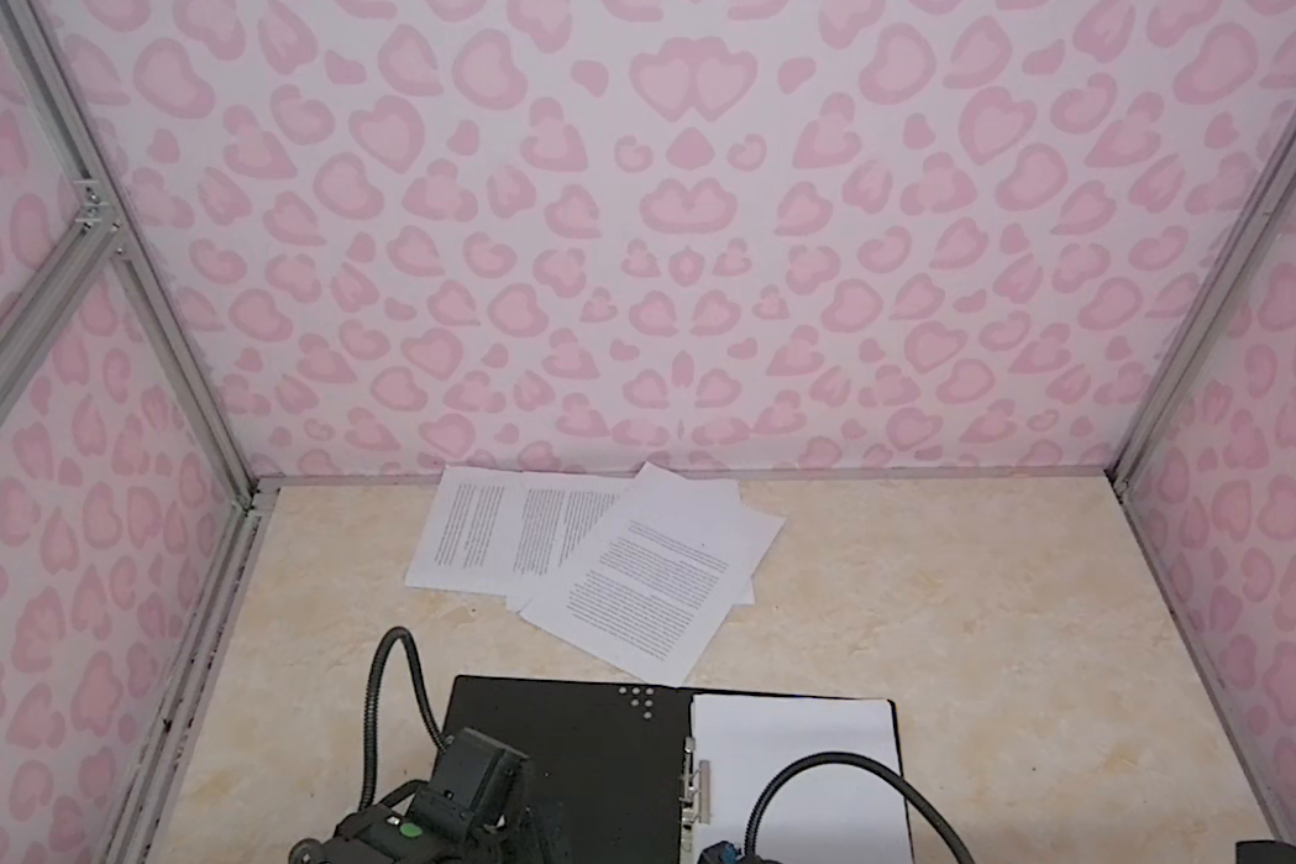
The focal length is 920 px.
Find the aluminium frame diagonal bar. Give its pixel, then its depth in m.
(90, 237), 0.906 m
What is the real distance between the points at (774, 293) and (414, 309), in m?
0.417
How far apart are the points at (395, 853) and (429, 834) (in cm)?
3.4
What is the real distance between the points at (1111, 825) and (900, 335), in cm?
58.6
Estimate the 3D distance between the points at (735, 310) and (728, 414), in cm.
15.3
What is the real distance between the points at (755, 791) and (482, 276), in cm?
64.1
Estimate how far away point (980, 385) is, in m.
1.161
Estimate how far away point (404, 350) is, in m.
1.119
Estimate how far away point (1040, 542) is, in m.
1.178
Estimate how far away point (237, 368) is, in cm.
113.1
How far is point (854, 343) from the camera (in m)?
1.114
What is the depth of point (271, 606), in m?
1.118
